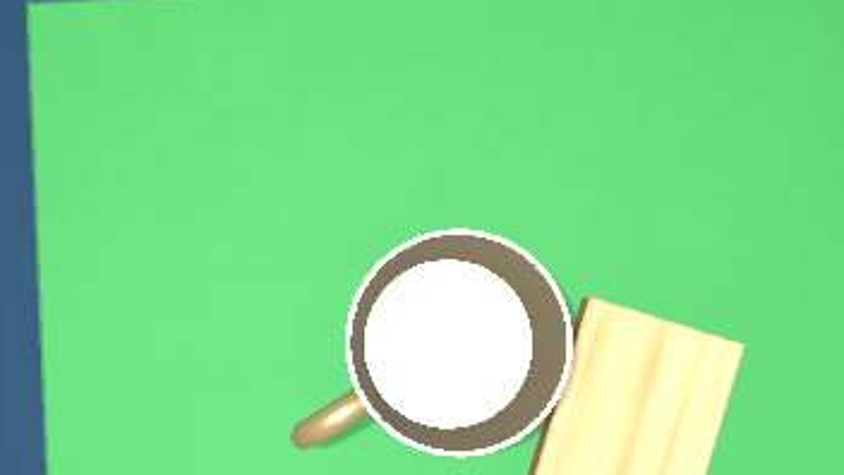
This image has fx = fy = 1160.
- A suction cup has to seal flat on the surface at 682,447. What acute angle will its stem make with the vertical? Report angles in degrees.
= 0
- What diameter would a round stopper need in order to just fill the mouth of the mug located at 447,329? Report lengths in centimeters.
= 7
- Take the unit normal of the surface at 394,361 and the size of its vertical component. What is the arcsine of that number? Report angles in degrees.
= 90
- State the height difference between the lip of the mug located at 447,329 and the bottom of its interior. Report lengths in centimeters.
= 8
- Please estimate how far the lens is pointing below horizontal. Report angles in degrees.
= 84
